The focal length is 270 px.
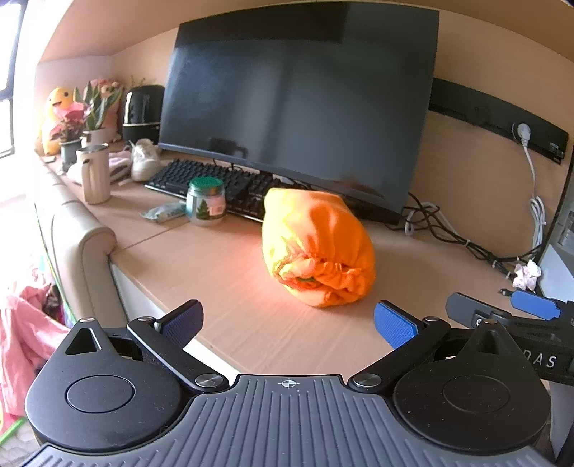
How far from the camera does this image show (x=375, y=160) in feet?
1.544

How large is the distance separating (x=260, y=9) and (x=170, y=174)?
53.2 centimetres

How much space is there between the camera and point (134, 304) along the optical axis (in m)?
0.407

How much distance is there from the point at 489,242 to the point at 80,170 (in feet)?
3.570

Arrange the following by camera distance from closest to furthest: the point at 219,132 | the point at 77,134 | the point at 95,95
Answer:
the point at 219,132
the point at 77,134
the point at 95,95

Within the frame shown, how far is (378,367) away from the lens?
0.066 m

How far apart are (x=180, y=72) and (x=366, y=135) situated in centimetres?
64.6

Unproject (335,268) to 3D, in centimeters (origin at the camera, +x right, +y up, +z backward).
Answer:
(6.6, -3.6, -34.5)

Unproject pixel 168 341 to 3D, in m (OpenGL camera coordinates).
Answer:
(-0.038, -0.033, -0.078)

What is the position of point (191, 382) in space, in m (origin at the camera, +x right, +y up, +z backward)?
(-0.025, -0.037, -0.062)

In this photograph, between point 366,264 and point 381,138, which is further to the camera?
point 381,138

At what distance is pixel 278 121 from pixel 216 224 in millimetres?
264

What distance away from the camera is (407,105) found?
40.7 cm

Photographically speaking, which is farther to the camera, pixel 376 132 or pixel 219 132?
pixel 219 132

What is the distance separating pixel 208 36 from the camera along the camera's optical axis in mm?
619

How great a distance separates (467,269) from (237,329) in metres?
0.489

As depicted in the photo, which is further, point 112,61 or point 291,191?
point 112,61

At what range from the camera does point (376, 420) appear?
0.155ft

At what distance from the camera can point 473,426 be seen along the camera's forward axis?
3.8 cm

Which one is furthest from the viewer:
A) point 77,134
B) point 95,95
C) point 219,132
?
point 95,95

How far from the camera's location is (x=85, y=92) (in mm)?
1156

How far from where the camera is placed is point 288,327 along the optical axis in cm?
32.1

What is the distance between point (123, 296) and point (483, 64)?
92.8cm
